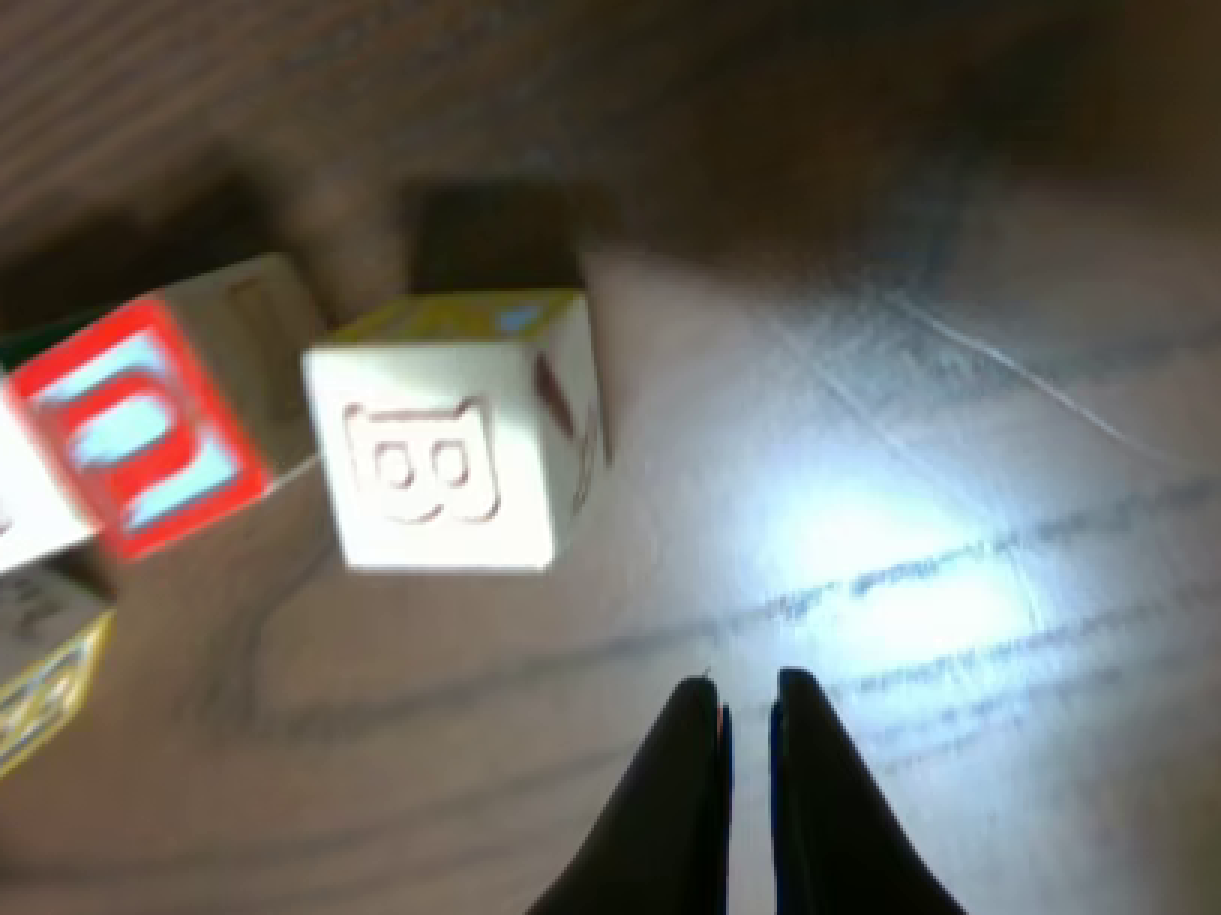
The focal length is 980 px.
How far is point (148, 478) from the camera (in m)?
0.13
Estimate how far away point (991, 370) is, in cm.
13.9
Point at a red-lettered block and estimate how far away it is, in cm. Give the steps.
Location: (163, 397)
Endpoints: (136, 300), (253, 500)
Apparent span = √((253 − 136)² + (500 − 300)²) = 232 px
True span ≈ 2.9 cm
Distance = focal length × true span / apparent span = 980 × 2.9 / 232 = 12.2 cm
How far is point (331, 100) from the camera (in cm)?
14.1
